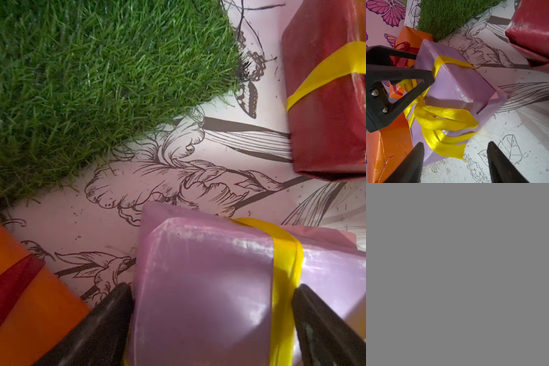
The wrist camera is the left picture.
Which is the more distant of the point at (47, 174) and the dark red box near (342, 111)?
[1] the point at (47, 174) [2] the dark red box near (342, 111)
1

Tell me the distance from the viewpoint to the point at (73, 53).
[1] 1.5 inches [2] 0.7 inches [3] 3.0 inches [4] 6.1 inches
4

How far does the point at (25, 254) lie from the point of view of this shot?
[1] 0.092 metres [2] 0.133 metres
2

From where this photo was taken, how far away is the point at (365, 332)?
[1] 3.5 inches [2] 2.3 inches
1

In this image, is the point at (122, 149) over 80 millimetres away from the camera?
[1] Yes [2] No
1

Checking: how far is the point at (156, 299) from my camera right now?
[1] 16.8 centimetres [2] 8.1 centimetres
2

